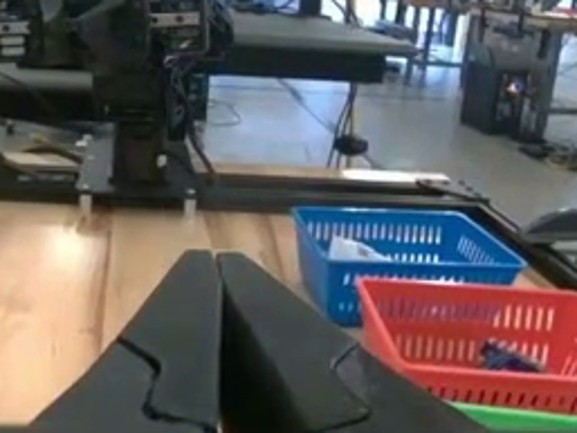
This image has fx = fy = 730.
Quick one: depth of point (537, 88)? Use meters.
The camera is separated from point (537, 88) by 4.774 m.
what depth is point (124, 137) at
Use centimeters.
Point (124, 137) lies at roughly 73.7 cm from the camera.
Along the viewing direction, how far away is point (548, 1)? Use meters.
In this image, the depth of point (548, 1) is roughly 4.836 m.
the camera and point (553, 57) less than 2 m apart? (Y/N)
N.
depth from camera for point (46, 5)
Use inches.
Along the camera's viewing axis, point (46, 5) is 20.9 in out.
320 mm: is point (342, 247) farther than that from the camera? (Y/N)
Y.
